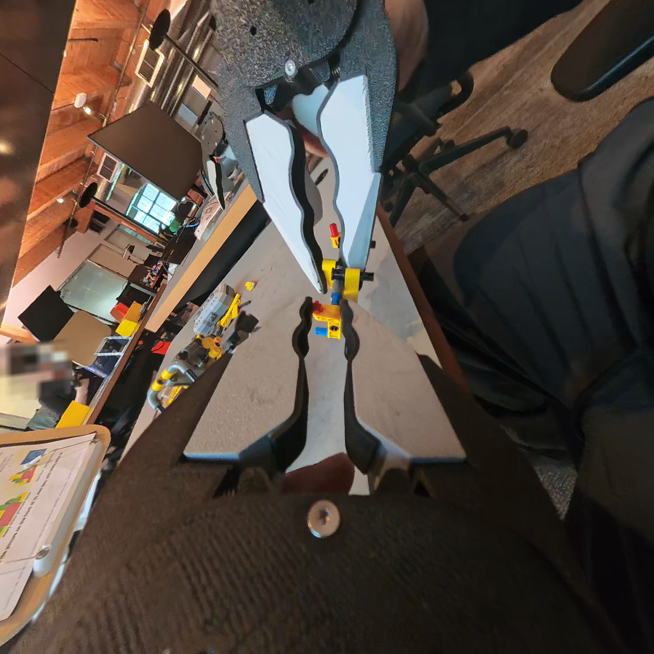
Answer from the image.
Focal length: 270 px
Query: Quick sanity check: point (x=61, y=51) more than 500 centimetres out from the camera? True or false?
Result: false
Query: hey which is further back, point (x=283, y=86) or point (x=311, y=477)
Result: point (x=283, y=86)
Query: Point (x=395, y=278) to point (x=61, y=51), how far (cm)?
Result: 452.5 centimetres
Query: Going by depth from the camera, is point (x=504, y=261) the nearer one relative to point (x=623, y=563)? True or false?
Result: false
